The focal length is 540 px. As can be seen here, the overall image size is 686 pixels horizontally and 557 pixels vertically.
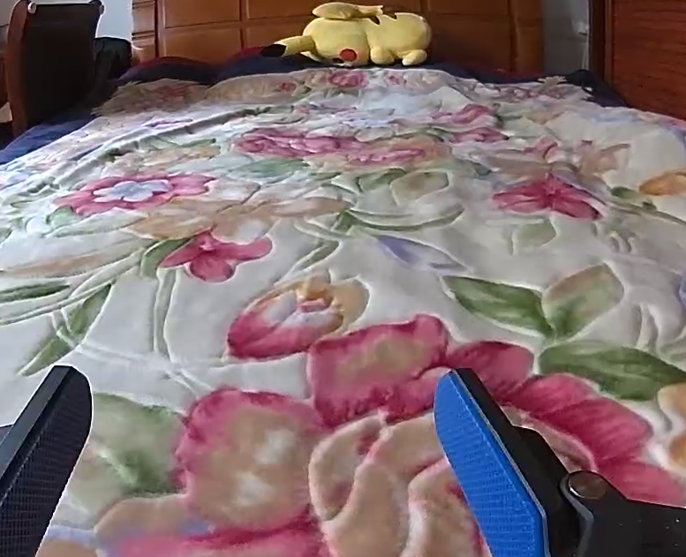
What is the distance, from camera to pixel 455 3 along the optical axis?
2.13 meters

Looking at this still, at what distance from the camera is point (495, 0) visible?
2.11 metres

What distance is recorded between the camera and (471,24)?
7.066ft

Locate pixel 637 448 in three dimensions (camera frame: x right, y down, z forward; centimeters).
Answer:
(16.0, 9.3, 25.3)

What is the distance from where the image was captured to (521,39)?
2170 mm

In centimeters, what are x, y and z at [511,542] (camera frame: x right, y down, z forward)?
(3.0, 4.5, 8.2)

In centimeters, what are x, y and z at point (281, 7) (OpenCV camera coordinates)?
(-24.8, -119.2, 218.2)

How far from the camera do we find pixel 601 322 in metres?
0.36

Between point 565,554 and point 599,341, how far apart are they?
306 mm

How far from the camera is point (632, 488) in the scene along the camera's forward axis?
0.761ft

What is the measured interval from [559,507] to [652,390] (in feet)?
0.88

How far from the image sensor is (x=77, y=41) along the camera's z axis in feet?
5.31

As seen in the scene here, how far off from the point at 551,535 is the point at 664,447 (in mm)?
234

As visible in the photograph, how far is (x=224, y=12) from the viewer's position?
2203 millimetres

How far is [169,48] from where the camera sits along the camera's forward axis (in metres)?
2.28
